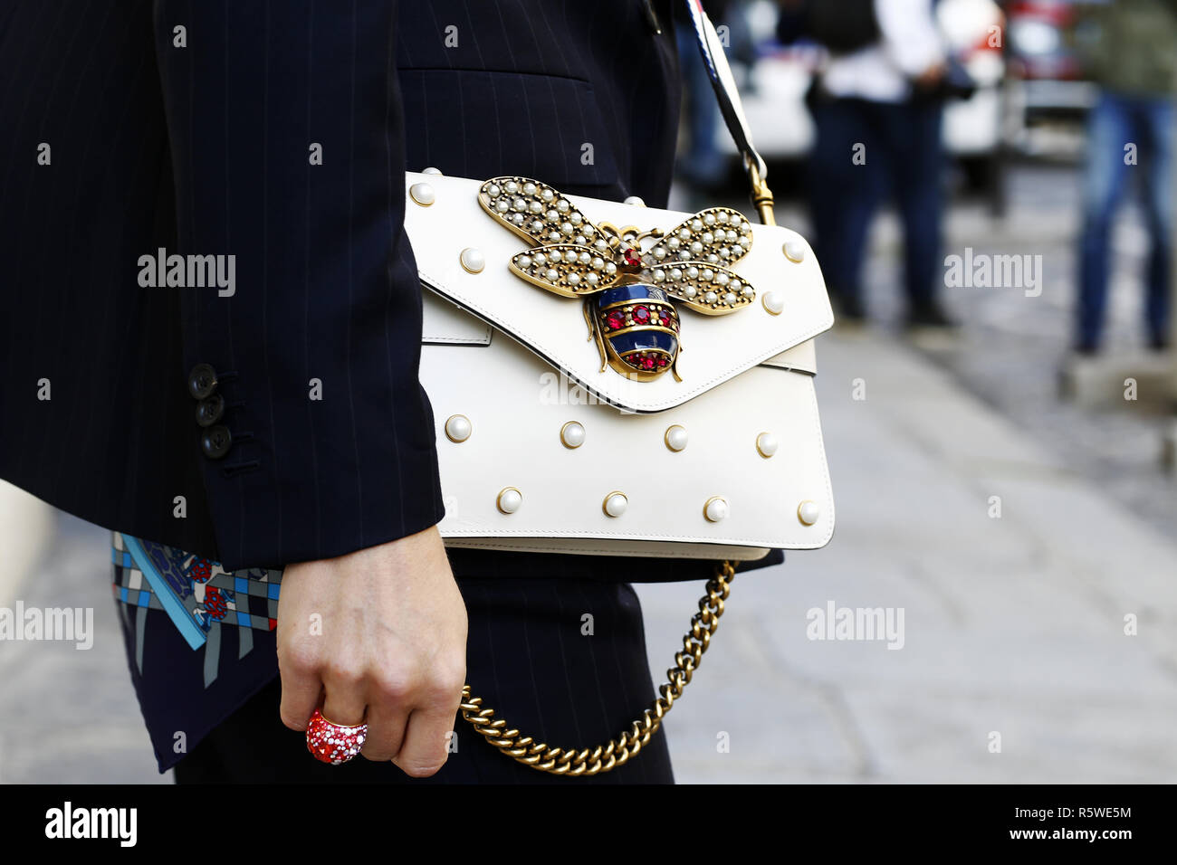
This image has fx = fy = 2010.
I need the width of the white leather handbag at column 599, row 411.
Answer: roughly 0.266 m
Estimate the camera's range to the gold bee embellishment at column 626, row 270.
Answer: roughly 1.056 m
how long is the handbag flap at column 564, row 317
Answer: roughly 0.218 m
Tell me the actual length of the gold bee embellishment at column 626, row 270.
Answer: roughly 0.149 m
